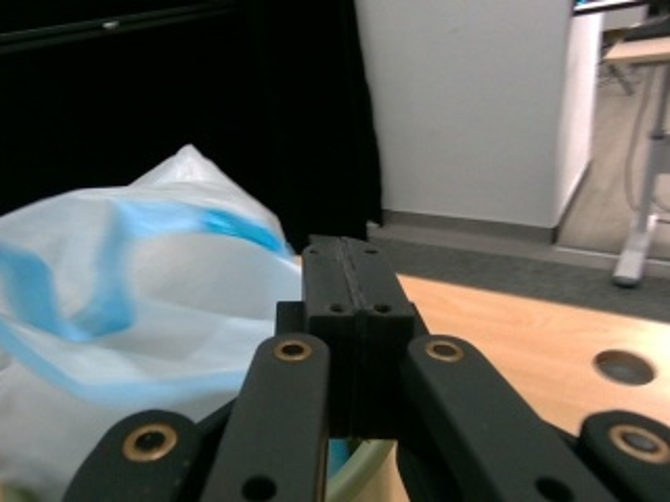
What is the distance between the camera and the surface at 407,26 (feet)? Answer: roughly 5.7 ft
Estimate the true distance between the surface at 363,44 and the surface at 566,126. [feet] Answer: roughly 2.7 ft
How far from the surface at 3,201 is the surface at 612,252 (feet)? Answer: roughly 6.4 ft
